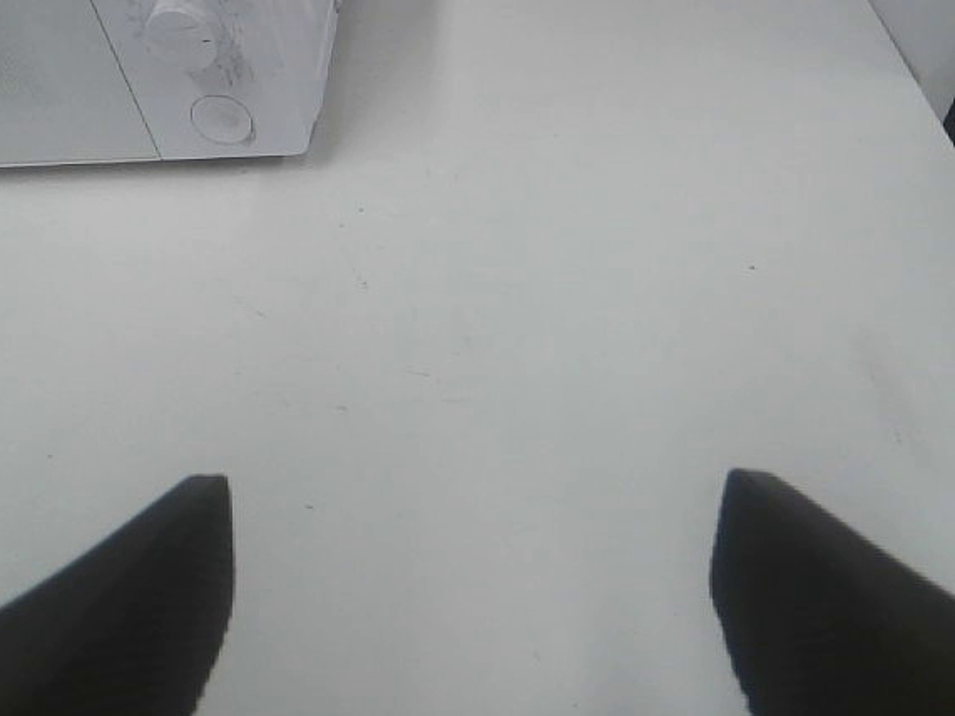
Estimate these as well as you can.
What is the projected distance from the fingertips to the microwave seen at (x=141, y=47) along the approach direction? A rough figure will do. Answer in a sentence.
The forward distance from the fingertips along the approach axis to the microwave seen at (x=141, y=47) is 387 mm.
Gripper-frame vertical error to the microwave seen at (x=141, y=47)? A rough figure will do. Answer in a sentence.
Looking through the wrist camera, the vertical separation between the gripper's forward line and the microwave seen at (x=141, y=47) is 44 mm up.
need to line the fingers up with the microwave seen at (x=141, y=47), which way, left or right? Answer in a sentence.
The lateral correction needed for the microwave seen at (x=141, y=47) is to the left.
